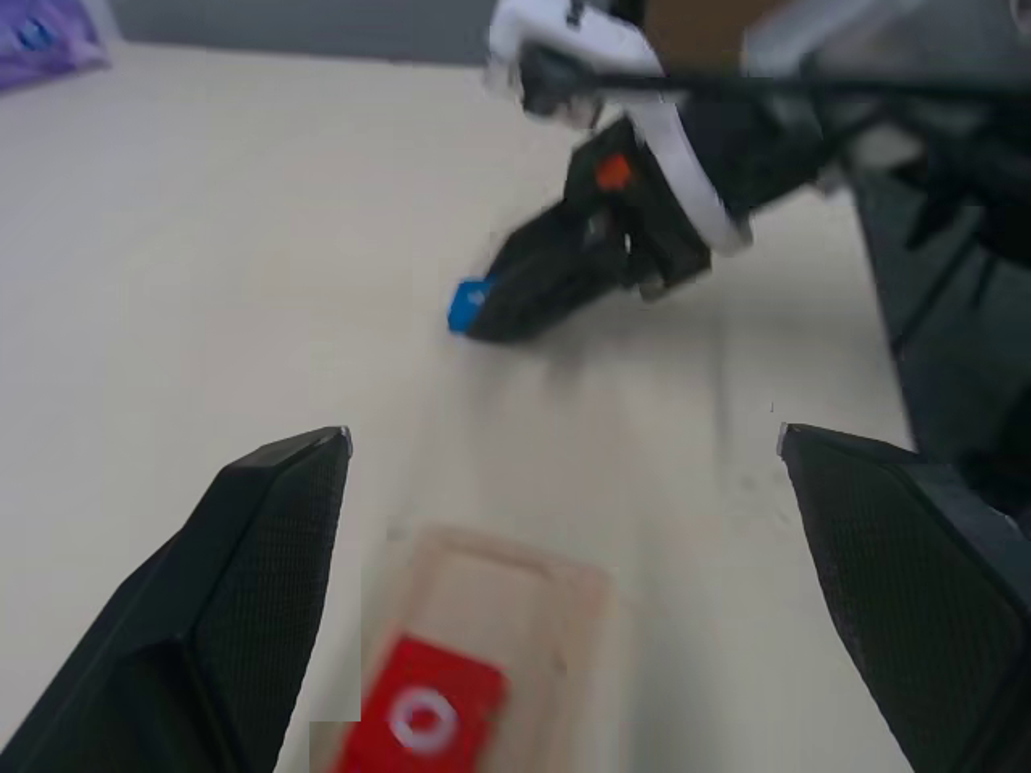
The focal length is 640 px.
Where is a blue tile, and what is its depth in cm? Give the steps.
Location: (471, 306)
Opposite edges: (452, 332), (478, 279)
Size in pixels = √((478 - 452)² + (332 - 279)²) = 59 px
Physical size ≈ 2.6 cm
Distance = focal length × physical size / size in pixels = 640 × 2.6 / 59 = 28.2 cm
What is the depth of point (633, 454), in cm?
23.0
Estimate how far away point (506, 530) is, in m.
0.21
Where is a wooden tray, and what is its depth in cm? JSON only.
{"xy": [516, 620], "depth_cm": 18.0}
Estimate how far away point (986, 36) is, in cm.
17.3
